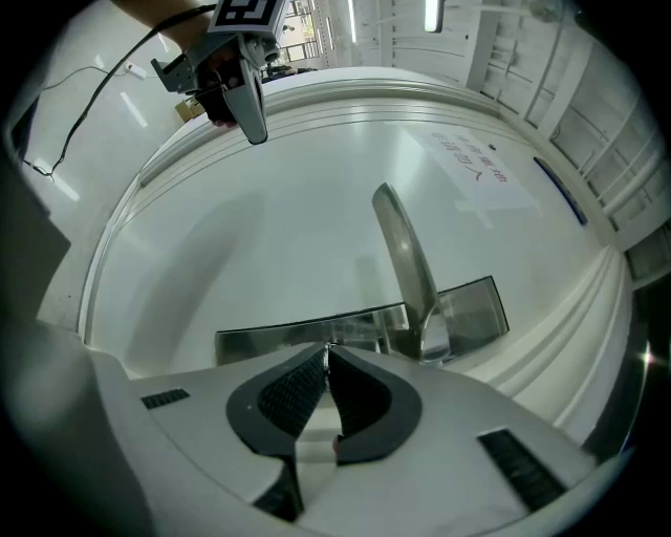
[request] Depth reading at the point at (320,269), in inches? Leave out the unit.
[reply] 6.9
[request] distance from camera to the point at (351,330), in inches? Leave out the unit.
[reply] 5.5
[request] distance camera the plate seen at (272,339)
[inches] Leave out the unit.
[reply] 5.7
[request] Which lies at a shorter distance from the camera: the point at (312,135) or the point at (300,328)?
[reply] point at (300,328)
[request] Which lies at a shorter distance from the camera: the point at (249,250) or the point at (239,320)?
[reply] point at (239,320)
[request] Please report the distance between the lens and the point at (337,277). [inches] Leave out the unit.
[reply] 6.7
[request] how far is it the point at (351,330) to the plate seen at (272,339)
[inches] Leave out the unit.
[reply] 3.2
